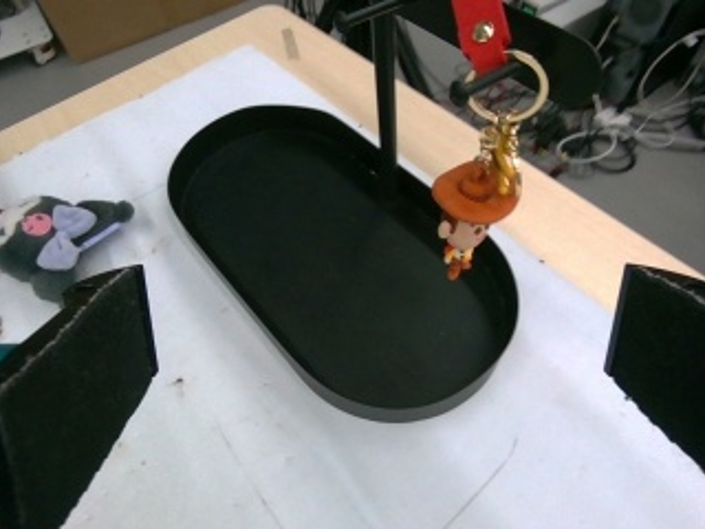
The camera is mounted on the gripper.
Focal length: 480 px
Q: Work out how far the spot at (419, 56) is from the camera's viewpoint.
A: 158 cm
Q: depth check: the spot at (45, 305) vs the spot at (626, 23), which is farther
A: the spot at (626, 23)
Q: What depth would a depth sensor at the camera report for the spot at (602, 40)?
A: 126 cm
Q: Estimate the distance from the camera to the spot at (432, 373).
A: 30 cm
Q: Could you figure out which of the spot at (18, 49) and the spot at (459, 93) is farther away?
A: the spot at (18, 49)
